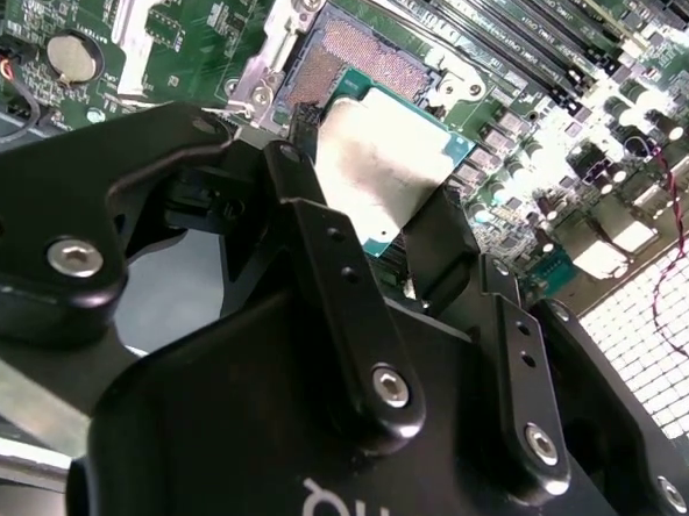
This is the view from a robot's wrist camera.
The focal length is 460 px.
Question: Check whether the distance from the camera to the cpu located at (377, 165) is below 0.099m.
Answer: No.

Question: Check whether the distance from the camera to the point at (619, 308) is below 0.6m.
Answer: Yes.

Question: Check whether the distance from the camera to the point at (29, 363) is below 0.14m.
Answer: Yes.

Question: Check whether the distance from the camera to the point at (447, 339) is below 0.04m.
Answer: No.

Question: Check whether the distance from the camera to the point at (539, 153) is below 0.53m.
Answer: Yes.

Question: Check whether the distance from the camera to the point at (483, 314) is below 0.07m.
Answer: No.

